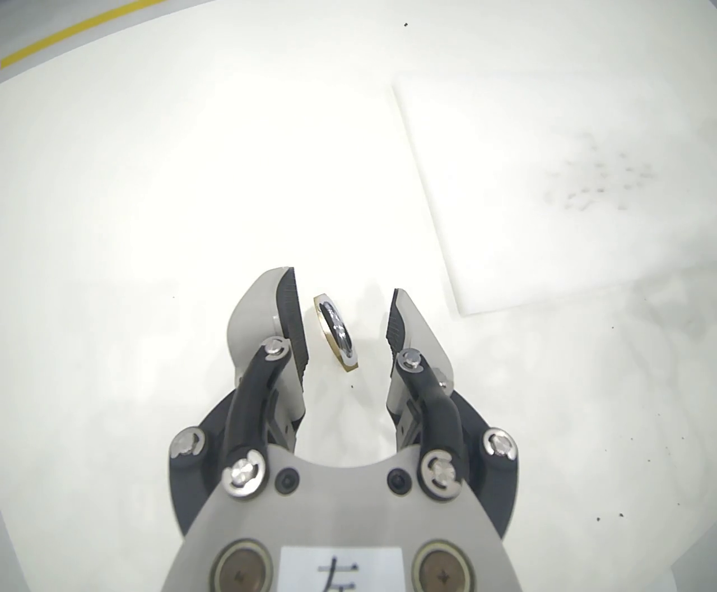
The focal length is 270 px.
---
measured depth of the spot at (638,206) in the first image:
204 mm
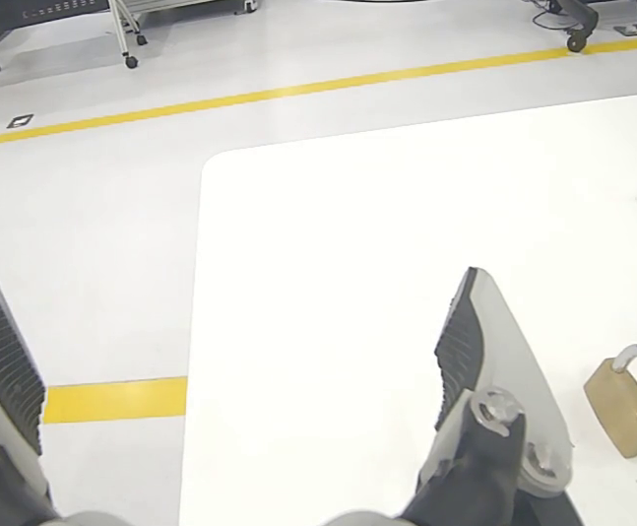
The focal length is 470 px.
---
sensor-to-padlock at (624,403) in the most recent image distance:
278 mm
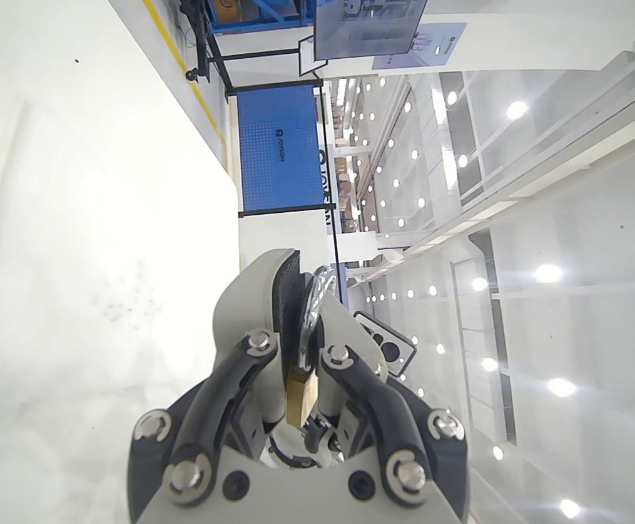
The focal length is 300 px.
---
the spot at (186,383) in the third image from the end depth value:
170 mm
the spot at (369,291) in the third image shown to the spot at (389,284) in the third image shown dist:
590 mm
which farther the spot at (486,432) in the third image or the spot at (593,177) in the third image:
The spot at (486,432) in the third image
